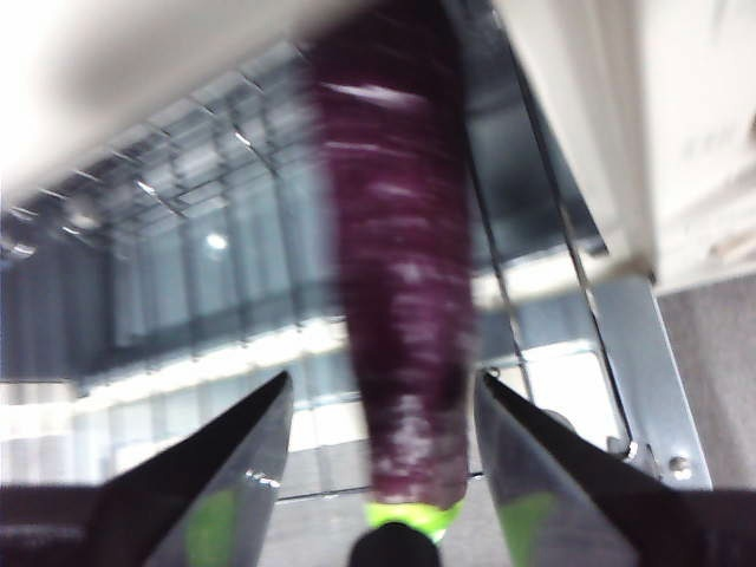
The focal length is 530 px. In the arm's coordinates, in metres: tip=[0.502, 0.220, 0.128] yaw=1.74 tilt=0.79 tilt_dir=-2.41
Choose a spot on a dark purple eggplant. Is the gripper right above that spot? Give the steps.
Dark purple eggplant: pixel (395, 297)
Spot straight below the gripper: (387, 384)
Gap right in the image ≈ 0.009 m
Gap up in the image ≈ 0.019 m
Image right, in the arm's axes = (cos(yaw), sin(yaw)) = (cos(1.74), sin(1.74)) = (-0.168, 0.986)
Image up, in the arm's axes = (-sin(yaw), cos(yaw)) = (-0.986, -0.168)
Move = gap right × image right + gap up × image up = 0.009 × (-0.168, 0.986) + 0.019 × (-0.986, -0.168) = (-0.020, 0.006) m
New position = tip + move = (0.502, 0.220) + (-0.020, 0.006) = (0.482, 0.226) m
Distance to move = √((-0.020)² + 0.006²) = 0.021 m
Lined up (within 0.02 m)? 0.021 ≥ 0.02, so no
